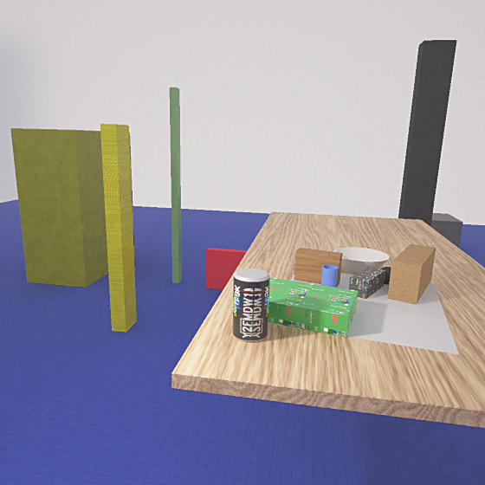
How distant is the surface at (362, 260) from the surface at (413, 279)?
31 centimetres

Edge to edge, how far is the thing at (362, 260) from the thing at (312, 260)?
7 centimetres

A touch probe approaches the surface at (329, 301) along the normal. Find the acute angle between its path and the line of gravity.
0 degrees

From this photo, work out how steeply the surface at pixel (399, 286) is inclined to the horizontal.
90 degrees

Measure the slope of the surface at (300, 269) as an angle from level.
90 degrees

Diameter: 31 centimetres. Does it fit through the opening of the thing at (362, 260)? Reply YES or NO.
NO

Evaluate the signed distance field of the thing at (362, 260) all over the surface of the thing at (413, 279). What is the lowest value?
5 centimetres

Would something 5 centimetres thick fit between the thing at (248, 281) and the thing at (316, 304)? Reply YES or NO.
NO

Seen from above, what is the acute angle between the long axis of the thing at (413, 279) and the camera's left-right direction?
57 degrees

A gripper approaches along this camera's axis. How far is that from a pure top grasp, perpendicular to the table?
76 degrees

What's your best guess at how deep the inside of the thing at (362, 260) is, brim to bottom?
4 centimetres

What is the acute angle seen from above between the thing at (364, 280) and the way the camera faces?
38 degrees

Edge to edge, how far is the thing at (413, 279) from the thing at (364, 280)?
3 centimetres

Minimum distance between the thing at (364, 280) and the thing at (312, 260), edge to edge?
4 centimetres

